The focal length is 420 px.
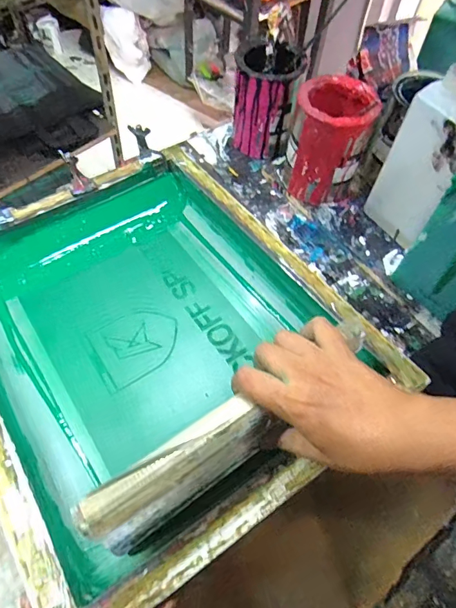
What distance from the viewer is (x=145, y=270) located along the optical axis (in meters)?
0.564

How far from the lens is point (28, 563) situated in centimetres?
33.1

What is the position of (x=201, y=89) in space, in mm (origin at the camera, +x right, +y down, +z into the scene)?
(-117, -959, 1858)

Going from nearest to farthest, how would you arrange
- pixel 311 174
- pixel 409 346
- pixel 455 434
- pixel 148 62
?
pixel 455 434
pixel 409 346
pixel 311 174
pixel 148 62

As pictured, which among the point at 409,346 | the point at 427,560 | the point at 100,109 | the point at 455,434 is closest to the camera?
the point at 455,434

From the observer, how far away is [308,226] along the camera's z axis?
2.116ft

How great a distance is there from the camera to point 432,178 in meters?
0.513

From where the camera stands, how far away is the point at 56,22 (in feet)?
7.629

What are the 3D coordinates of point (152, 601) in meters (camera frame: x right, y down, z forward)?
(-0.058, 0.228, 0.318)

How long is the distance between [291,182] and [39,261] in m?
0.386

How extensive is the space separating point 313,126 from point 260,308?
24.8cm

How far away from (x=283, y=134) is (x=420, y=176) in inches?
9.96

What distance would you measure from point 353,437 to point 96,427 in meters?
0.271

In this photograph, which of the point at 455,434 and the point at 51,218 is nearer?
the point at 455,434

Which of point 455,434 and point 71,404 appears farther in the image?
point 71,404

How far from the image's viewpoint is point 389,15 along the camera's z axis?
182.5 centimetres

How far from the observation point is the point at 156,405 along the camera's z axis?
45.4 centimetres

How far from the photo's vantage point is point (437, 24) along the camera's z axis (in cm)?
60.8

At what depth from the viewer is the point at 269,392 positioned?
31.6 cm

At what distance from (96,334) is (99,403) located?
0.090 metres

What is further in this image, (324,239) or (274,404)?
(324,239)

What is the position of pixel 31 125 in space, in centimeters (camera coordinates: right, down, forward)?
(-58.9, -53.5, 124.9)

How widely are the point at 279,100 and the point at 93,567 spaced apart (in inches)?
24.77
